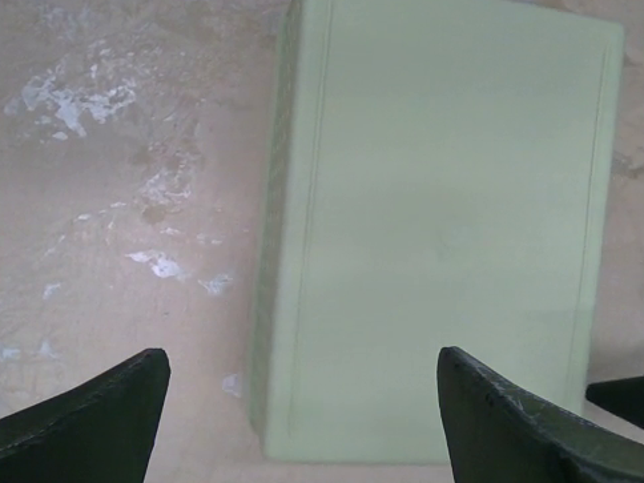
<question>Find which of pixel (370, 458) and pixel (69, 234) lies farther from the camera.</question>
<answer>Pixel (69, 234)</answer>
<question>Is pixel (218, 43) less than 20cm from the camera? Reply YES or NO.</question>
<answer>NO</answer>
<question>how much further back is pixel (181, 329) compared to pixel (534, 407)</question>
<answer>25.0cm</answer>
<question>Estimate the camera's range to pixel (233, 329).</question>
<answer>35.1cm</answer>
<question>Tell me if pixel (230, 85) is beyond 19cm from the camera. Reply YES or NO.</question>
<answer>YES</answer>
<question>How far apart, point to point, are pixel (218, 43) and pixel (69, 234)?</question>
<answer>15.8cm</answer>
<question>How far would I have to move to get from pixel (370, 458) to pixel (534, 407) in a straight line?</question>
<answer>20.7cm</answer>
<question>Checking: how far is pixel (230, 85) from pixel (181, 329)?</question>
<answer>16.6cm</answer>
